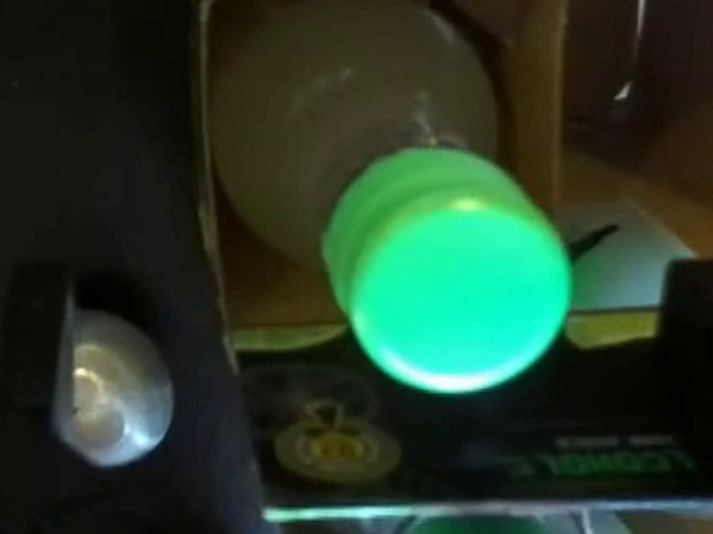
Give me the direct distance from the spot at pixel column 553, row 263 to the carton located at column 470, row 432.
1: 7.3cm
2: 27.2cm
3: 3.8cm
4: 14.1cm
3
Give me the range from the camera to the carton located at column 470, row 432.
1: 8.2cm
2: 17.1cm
2
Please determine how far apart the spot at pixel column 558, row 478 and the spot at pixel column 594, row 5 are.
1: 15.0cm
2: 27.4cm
1
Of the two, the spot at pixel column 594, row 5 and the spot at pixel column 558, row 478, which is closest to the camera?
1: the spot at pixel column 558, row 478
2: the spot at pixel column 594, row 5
1
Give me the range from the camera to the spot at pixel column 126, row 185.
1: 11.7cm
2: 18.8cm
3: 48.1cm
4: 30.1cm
4
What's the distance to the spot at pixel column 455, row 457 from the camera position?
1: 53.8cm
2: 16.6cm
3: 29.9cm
2
